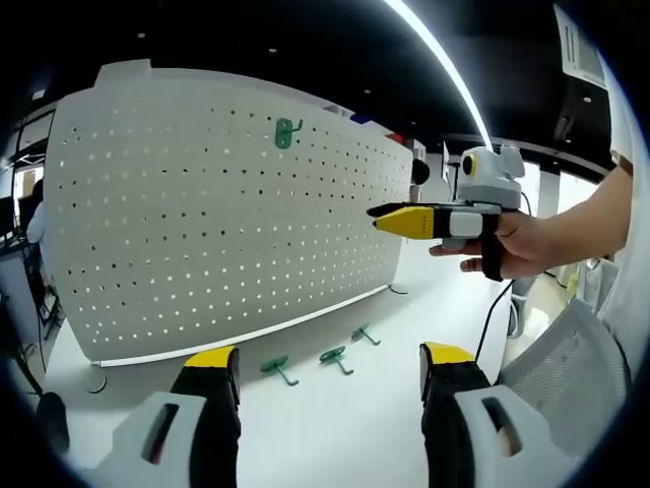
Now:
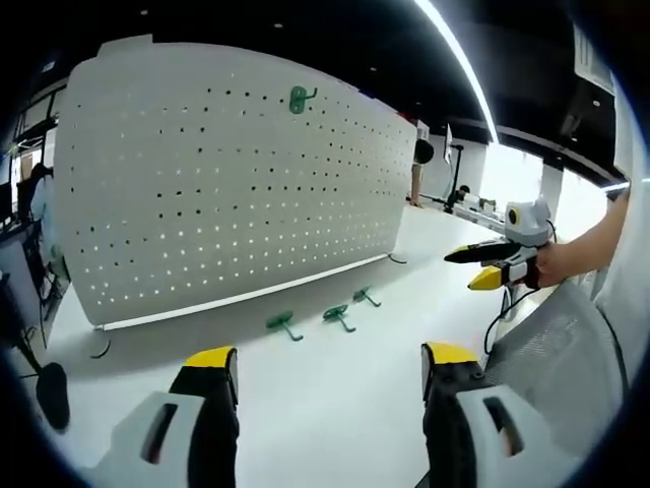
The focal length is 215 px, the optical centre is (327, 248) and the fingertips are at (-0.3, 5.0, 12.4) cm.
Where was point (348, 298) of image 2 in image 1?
[346, 338]
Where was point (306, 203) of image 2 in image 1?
[299, 242]
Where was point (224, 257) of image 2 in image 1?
[218, 301]
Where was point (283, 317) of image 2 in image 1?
[277, 362]
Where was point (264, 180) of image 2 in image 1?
[256, 220]
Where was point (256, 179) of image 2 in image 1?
[247, 220]
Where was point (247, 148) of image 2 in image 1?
[235, 189]
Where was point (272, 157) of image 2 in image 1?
[262, 196]
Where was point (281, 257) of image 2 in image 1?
[275, 299]
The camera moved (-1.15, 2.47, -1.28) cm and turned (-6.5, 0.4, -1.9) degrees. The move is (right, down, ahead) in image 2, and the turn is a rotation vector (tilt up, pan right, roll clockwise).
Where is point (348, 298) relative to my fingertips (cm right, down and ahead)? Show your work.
Match in image 1: (346, 338)
Lens distortion: too large to triangulate
Estimated depth: about 38.4 cm
Right of the camera: about 3.9 cm
Down from the camera: about 9.1 cm
From the fingertips = (right, down, depth) - fingertips = (3.9, 9.1, 38.4) - (-0.3, 5.0, 12.4) = (4.2, 4.1, 26.0) cm
Would closing now pinch that exact spot? no
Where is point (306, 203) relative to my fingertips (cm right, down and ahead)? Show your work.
Match in image 1: (299, 242)
Lens distortion: too large to triangulate
Estimated depth: about 34.6 cm
Right of the camera = (x - centre x) * depth / focal length = (306 - 327) * 34.6 / 215 = -3.4 cm
Down from the camera = (y - centre y) * depth / focal length = (203 - 248) * 34.6 / 215 = -7.2 cm
From the fingertips = (right, down, depth) - fingertips = (-3.4, -7.2, 34.6) - (-0.3, 5.0, 12.4) = (-3.1, -12.2, 22.2) cm
Would closing now pinch that exact spot? no
